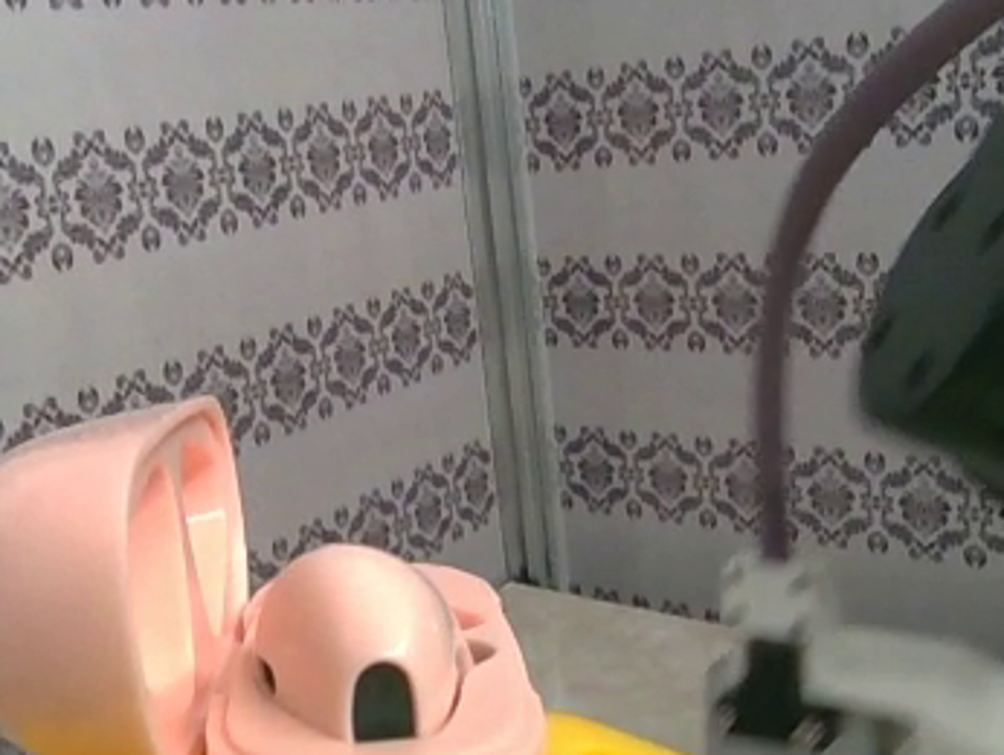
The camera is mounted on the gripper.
Looking at this image, is the lid at column 94, row 547 placed to the right or the left of the pink earbud at column 358, row 651?
left
Is the pink earbud at column 358, row 651 narrow enough relative to a 3 centimeters gripper opening?
yes
